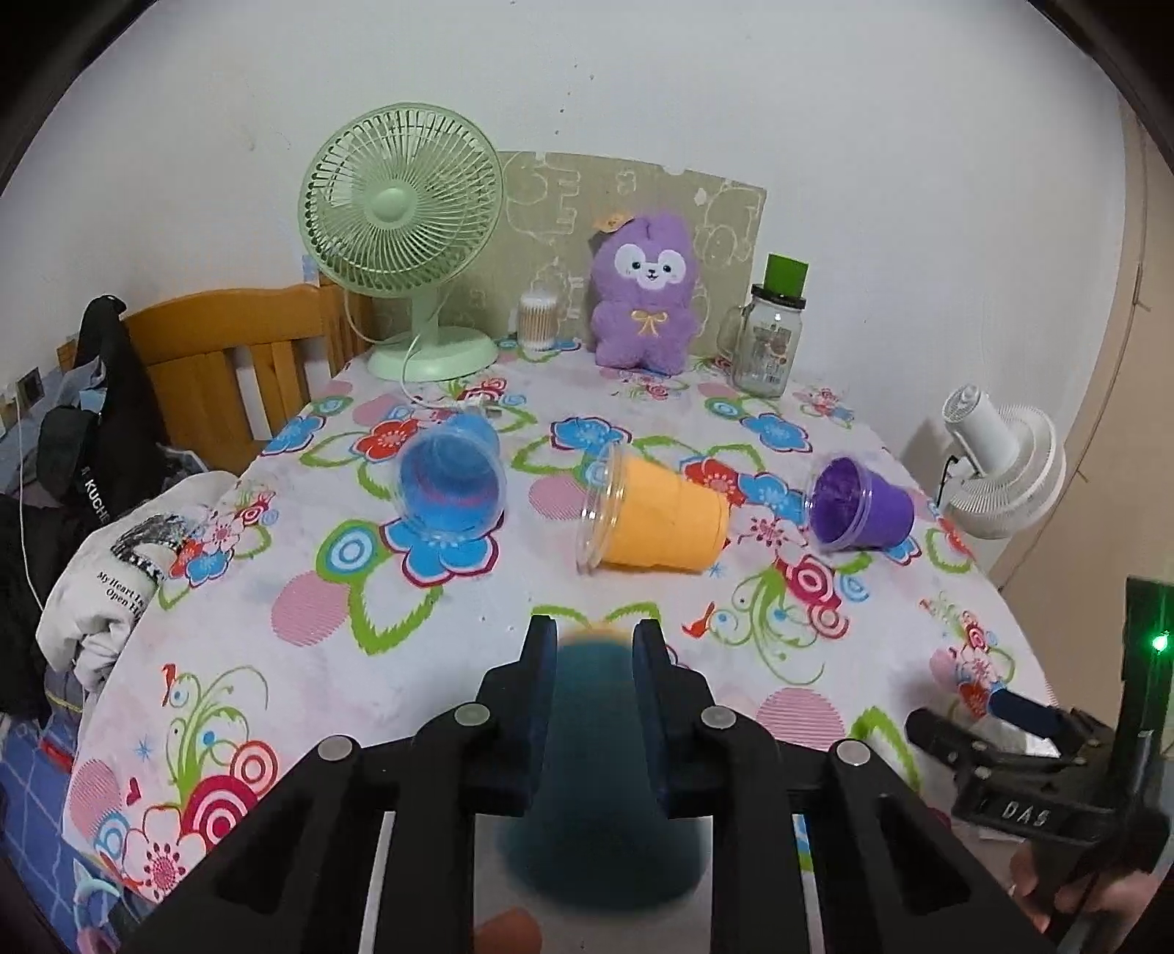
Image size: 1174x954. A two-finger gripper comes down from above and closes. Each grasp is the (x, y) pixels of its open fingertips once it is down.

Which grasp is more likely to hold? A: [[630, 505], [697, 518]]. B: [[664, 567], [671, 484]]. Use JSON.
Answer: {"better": "B", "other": "too_narrow"}

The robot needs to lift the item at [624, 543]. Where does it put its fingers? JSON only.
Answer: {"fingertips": [[591, 498], [734, 525]]}

